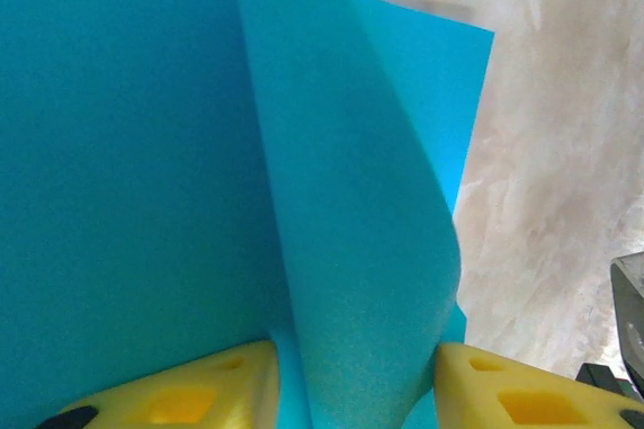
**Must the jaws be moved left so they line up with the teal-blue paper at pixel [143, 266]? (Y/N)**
Y

